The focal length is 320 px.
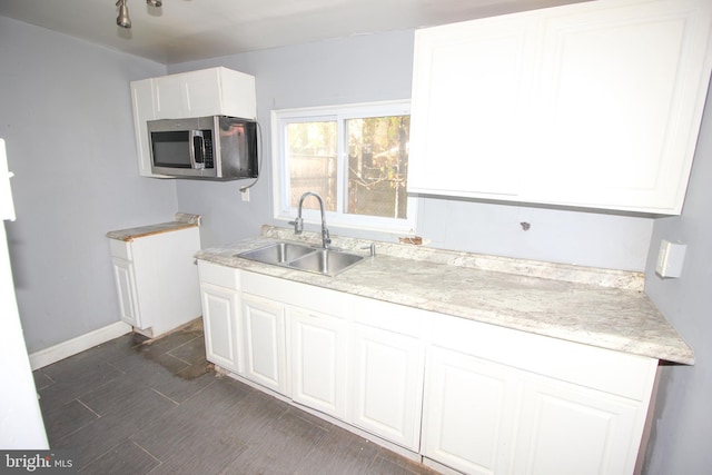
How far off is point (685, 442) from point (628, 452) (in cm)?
19

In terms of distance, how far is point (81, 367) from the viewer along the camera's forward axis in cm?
234

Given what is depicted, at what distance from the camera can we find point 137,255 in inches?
99.0

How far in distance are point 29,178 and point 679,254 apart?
360 cm

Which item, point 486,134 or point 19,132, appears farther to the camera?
point 19,132

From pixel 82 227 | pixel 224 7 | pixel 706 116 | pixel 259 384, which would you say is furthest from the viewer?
pixel 82 227

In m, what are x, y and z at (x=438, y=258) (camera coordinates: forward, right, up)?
(1.97, 0.51, -0.13)

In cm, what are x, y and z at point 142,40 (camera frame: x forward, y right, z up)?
(226, -151, 139)

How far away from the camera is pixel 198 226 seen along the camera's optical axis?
9.75 feet

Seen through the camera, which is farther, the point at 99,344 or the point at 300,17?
the point at 99,344

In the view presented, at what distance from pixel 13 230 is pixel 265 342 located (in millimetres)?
1875

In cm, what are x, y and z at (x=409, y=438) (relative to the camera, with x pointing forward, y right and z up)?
(158, 27, -100)

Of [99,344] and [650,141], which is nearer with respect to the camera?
[650,141]

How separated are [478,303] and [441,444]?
0.72 metres

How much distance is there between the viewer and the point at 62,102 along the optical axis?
228 cm

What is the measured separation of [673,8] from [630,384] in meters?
1.33

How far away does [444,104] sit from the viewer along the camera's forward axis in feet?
5.05

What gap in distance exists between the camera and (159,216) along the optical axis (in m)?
2.98

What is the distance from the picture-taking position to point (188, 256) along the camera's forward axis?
2902 mm

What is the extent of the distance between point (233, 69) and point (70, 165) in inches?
55.2

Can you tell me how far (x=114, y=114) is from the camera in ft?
8.43

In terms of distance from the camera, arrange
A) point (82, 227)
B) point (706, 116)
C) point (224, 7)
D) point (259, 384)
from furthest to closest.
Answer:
point (82, 227)
point (259, 384)
point (224, 7)
point (706, 116)

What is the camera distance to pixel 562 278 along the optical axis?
1.69 meters
